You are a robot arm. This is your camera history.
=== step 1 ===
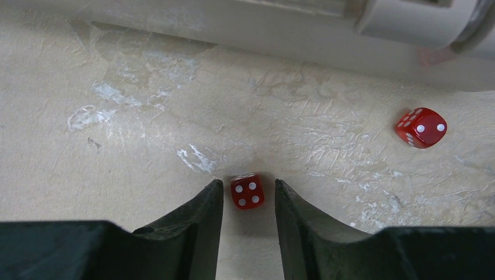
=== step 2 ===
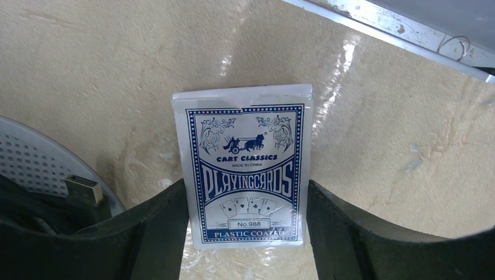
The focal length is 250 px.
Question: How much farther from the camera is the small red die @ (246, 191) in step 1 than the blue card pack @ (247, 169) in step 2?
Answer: 2.1 cm.

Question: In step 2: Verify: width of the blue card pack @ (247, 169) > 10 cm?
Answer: No.

